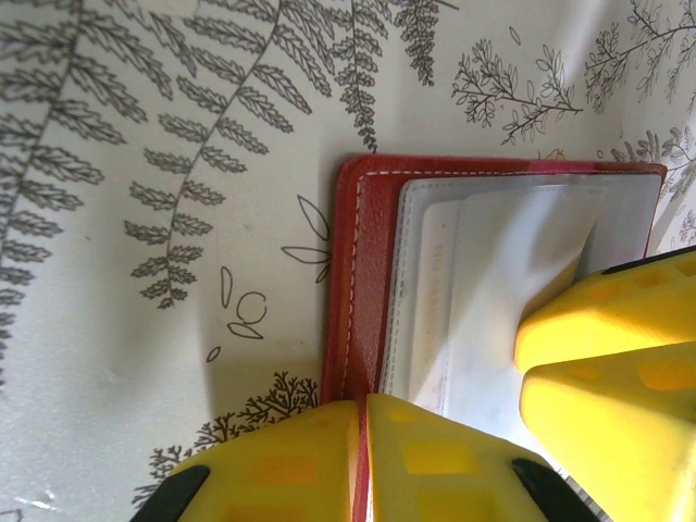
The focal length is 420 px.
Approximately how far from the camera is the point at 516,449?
0.066 meters

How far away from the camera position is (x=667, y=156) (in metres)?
0.180

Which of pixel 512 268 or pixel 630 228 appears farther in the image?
pixel 630 228

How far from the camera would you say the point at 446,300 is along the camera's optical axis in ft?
0.327

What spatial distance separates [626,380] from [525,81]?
0.073 m

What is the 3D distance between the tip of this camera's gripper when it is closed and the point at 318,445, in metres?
0.026

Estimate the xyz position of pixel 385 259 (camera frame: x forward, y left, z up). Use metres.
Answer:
(0.085, -0.007, 0.000)

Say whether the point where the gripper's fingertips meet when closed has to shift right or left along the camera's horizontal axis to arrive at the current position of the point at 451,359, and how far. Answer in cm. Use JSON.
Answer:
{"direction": "right", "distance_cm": 2.4}

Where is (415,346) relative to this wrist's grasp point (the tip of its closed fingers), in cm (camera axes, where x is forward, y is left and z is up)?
(0.4, -1.3, 1.5)

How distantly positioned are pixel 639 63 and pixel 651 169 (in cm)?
4.4

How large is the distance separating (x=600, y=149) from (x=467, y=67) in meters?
0.076

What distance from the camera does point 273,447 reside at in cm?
7.0

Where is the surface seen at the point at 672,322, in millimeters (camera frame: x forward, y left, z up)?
(108, -83, -16)

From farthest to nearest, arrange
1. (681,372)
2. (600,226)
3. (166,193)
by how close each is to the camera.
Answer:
1. (600,226)
2. (681,372)
3. (166,193)

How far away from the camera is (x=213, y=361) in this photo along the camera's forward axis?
7.1cm

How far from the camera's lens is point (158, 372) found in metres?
0.066

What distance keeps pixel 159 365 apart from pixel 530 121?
0.104 metres

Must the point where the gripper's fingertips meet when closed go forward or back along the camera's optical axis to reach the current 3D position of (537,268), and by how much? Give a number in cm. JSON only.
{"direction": "forward", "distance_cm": 2.9}

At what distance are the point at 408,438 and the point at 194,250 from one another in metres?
0.046

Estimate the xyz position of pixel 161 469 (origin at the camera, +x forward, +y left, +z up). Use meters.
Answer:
(0.071, 0.032, -0.035)

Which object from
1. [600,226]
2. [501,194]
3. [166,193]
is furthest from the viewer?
[600,226]

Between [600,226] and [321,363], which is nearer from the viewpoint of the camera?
[321,363]

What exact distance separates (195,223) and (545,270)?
0.336ft

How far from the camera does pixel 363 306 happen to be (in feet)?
0.278

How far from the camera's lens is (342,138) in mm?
76

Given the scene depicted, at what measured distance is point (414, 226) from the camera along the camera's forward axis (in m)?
0.087

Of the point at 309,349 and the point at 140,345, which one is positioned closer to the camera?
the point at 140,345
